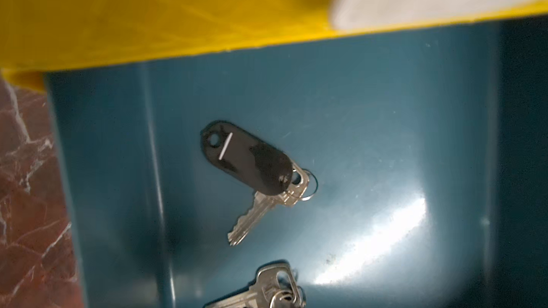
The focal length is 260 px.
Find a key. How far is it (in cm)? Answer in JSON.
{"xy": [265, 202], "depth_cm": 13.3}
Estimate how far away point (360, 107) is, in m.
0.123
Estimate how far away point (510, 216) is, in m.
0.124
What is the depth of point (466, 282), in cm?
13.9
